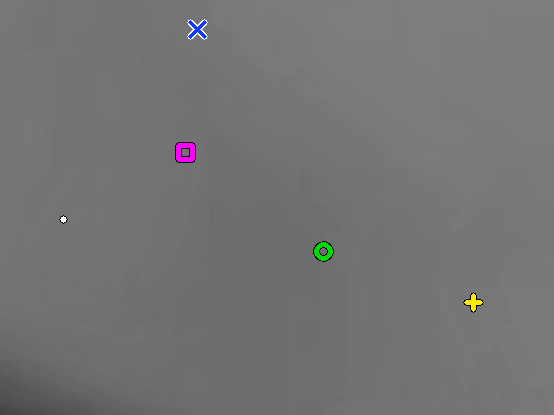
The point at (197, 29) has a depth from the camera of 0.44 meters.
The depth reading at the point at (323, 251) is 0.46 meters.
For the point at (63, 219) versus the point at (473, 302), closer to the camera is the point at (473, 302).
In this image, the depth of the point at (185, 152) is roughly 0.47 meters.
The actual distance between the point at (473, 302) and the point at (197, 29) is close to 0.16 meters.
